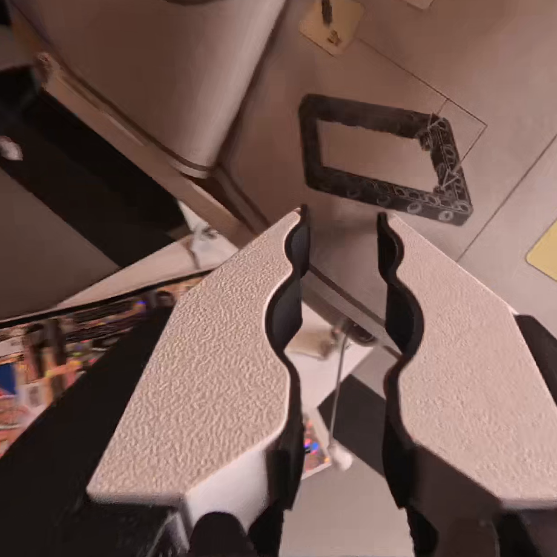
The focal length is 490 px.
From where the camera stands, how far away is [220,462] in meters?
0.070

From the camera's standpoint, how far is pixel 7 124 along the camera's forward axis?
456mm

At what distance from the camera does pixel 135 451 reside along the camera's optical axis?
7.3 cm

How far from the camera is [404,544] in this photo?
0.285 metres

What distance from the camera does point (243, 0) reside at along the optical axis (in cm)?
16.8

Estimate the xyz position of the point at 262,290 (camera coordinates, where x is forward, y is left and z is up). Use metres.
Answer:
(0.101, 0.002, -0.002)

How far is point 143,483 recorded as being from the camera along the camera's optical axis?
0.069 meters

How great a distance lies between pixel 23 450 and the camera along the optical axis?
7.5 centimetres

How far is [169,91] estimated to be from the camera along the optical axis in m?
0.197

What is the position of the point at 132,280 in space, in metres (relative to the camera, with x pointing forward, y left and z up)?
(0.370, 0.100, -0.001)

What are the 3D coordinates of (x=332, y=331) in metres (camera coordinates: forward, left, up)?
(0.367, -0.043, -0.039)

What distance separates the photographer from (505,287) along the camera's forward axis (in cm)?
15.0
